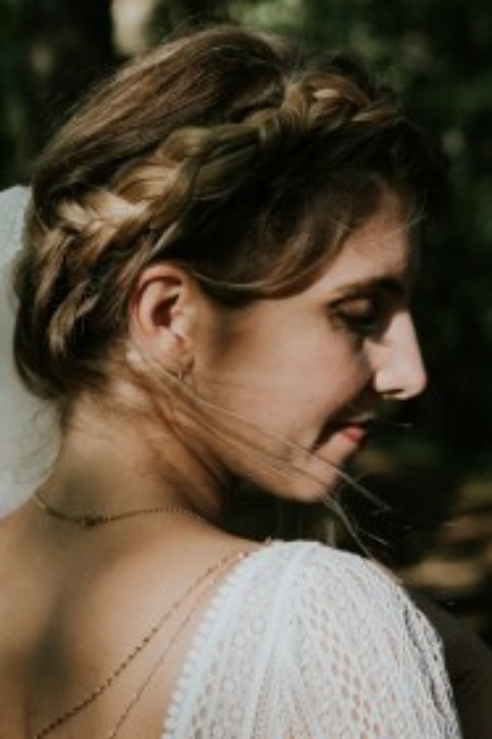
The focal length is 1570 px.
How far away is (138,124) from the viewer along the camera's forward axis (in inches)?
67.2

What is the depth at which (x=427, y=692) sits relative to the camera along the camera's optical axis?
1.45 metres

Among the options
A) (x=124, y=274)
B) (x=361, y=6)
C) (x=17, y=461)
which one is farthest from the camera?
(x=361, y=6)

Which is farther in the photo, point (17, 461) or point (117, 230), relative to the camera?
point (17, 461)

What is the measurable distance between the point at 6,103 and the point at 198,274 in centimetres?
1315

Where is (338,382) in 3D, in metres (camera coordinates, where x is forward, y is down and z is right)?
(1.71, 0.01, 0.10)

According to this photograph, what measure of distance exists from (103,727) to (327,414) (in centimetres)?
43

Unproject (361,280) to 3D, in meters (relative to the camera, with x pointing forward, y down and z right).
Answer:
(1.68, -0.09, 0.12)

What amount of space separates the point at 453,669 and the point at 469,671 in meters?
0.02

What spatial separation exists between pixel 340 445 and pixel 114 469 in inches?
10.6

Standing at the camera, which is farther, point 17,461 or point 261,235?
point 17,461

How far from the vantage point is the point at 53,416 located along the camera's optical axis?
205 cm

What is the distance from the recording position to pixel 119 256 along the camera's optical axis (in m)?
1.69

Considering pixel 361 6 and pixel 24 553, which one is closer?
pixel 24 553

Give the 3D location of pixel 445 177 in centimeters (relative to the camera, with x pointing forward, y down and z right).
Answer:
(182, -22, 23)

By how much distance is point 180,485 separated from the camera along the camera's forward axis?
170 cm

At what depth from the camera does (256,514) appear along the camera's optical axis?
224 centimetres

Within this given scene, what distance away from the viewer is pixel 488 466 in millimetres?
25261

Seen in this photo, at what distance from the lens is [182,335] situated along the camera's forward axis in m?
1.67

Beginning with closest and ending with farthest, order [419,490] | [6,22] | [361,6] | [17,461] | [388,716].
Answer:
[388,716], [17,461], [6,22], [361,6], [419,490]

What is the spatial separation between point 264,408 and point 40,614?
1.07ft

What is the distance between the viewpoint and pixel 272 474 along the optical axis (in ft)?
5.76

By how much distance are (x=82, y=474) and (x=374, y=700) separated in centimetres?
44
